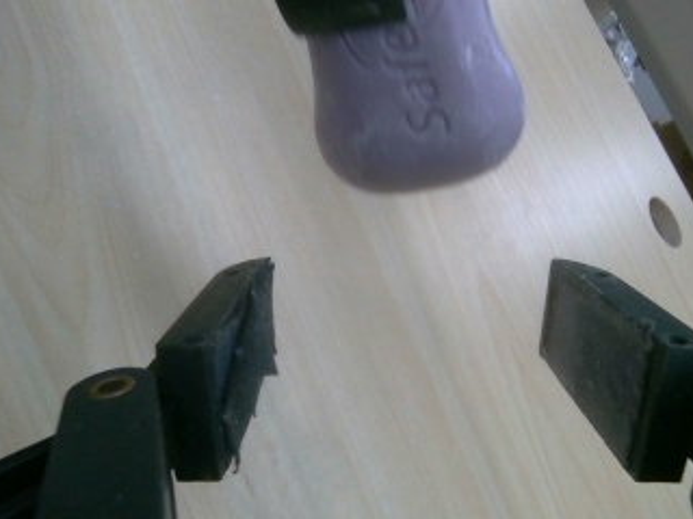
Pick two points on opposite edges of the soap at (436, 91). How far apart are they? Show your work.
Actual size ≈ 4.7 cm
Edge pixels: (315, 106), (519, 81)
Size in the image = √((519 - 315)² + (106 - 81)²) = 206 px
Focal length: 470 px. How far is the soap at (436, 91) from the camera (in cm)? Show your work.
Distance from the camera = focal length × actual size / size in the image = 470 × 4.7 / 206 = 10.7 cm
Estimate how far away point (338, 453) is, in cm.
18.9
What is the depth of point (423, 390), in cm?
22.0
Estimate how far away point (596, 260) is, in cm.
33.2
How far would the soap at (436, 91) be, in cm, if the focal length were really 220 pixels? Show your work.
Distance from the camera = focal length × actual size / size in the image = 220 × 4.7 / 206 = 5.0 cm
